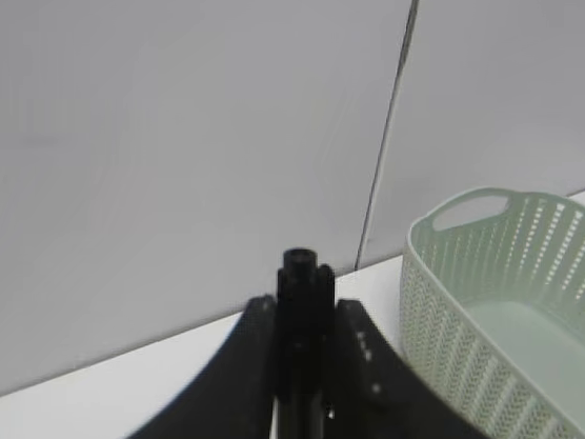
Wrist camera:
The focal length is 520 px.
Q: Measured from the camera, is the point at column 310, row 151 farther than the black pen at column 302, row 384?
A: yep
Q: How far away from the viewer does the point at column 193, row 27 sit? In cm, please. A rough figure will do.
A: about 23 cm
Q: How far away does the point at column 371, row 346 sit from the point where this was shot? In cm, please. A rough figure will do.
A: about 9 cm
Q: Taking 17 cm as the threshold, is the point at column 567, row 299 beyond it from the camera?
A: yep
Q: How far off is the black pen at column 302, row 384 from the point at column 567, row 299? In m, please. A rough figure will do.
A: about 0.31 m
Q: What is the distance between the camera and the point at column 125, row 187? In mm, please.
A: about 259 mm
